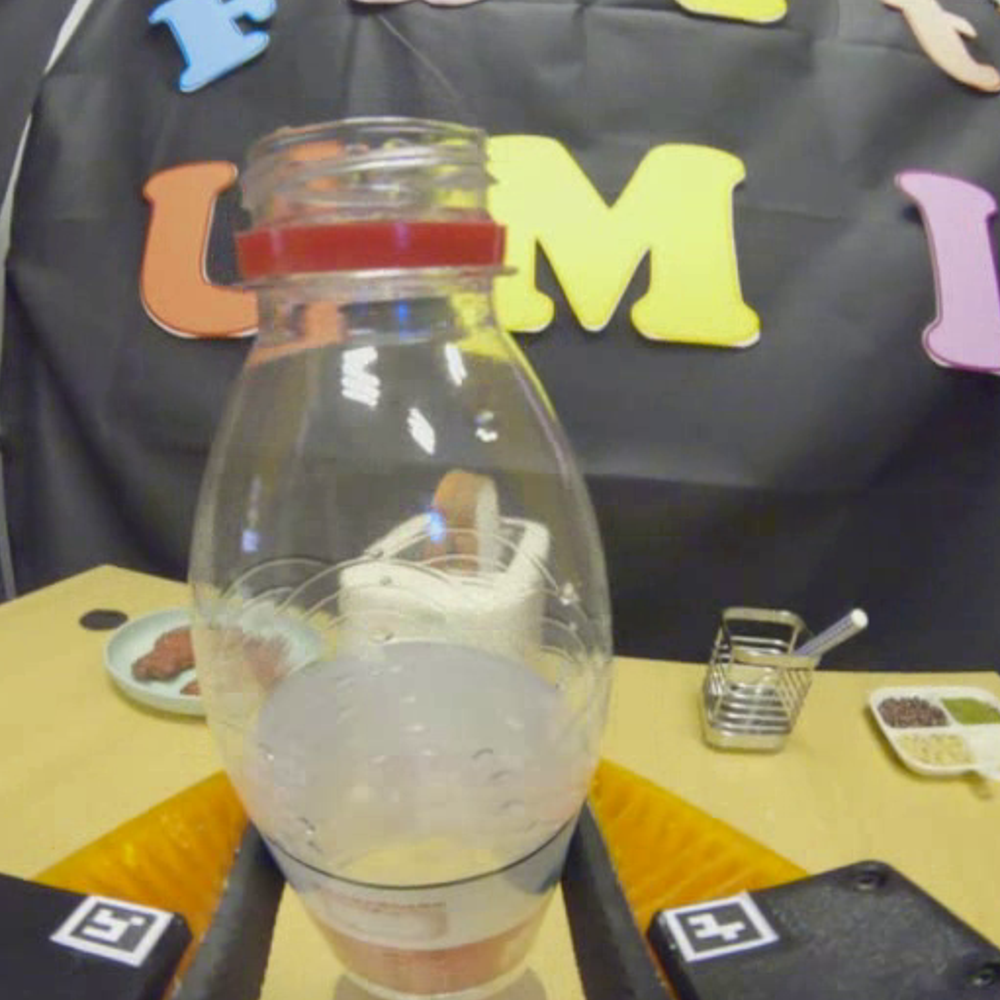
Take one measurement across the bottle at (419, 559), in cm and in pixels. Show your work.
Physical span ≈ 5.7 cm
Endpoints: (191, 575), (599, 547)
Apparent span = √((599 - 191)² + (575 - 547)²) = 409 px
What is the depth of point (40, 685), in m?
0.481
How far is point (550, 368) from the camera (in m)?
0.667
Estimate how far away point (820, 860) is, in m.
0.268
